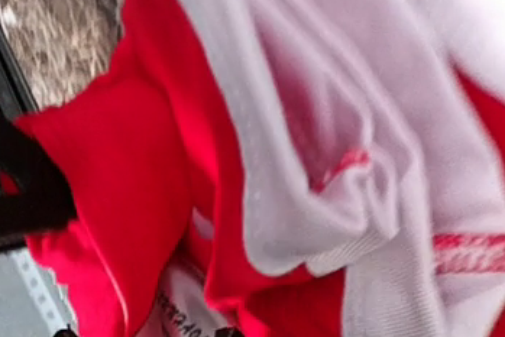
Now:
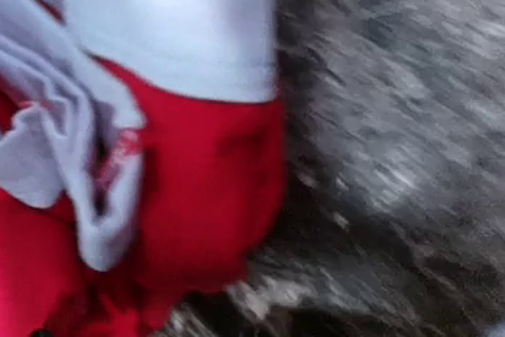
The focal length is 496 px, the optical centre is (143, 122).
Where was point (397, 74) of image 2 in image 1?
out of view
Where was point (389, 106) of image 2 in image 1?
out of view
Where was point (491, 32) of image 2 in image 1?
out of view
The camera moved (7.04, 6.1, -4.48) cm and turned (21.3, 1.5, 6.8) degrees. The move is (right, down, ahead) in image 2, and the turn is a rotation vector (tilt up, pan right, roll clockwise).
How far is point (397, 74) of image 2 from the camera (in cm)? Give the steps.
Same point in image 1: out of view, so can't triangulate
Depth ≈ 6.7 cm
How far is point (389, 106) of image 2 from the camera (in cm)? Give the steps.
Same point in image 1: out of view, so can't triangulate
Depth ≈ 6.8 cm
